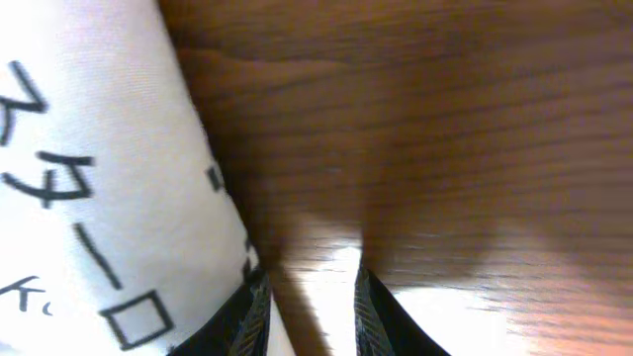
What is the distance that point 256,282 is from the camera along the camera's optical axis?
3.23 inches

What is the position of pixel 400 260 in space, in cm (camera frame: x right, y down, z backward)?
(2.4, 2.4, -9.0)

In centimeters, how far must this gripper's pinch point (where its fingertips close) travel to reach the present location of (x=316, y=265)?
0.8

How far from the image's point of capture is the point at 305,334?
0.11 metres

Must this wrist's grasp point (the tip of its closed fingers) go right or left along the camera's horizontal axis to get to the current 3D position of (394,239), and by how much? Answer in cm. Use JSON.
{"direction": "right", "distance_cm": 2.2}

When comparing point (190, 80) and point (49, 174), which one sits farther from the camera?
point (190, 80)

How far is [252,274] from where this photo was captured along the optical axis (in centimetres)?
8.8

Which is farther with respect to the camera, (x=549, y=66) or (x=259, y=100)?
(x=259, y=100)

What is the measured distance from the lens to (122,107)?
0.06 m

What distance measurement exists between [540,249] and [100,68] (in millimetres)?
105

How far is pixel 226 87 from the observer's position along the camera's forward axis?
3.48 inches

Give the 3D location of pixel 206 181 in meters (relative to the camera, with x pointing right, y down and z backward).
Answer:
(-0.025, 0.001, -0.075)

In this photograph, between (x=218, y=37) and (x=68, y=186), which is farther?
(x=218, y=37)

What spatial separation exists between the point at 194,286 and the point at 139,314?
0.55 inches

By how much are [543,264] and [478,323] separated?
0.02 metres

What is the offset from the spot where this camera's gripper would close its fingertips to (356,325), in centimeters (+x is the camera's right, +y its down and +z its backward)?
(1.3, 1.0, -0.2)

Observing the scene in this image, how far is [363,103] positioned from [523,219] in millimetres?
48

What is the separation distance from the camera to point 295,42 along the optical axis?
0.260ft

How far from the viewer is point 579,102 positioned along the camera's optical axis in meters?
0.07

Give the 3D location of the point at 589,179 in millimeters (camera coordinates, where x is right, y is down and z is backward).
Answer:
(61, 1, -70)

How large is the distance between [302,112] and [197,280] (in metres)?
0.05

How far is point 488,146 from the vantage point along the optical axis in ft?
0.24

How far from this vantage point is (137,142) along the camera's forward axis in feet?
0.21

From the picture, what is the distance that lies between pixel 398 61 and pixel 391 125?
15mm
